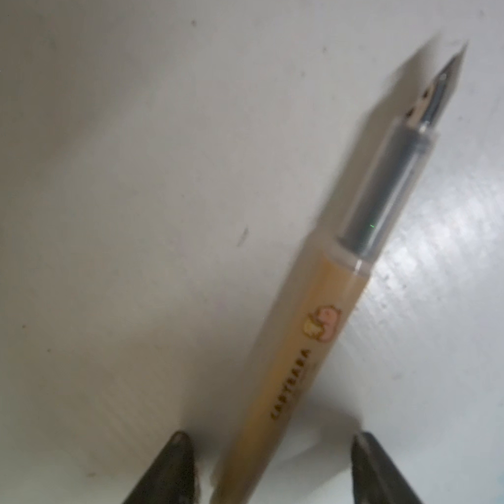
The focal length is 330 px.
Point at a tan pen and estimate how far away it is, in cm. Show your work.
Location: (339, 278)
Edges: (313, 271), (360, 295)
Size in pixels = sqrt((360 - 313)^2 + (295 - 271)^2) = 53 px
Actual size: about 1.2 cm
Distance from the camera = focal length * actual size / size in pixels = 330 * 1.2 / 53 = 7.5 cm
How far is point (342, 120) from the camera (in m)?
0.07
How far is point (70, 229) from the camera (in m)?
0.08
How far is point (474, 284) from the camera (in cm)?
8.3
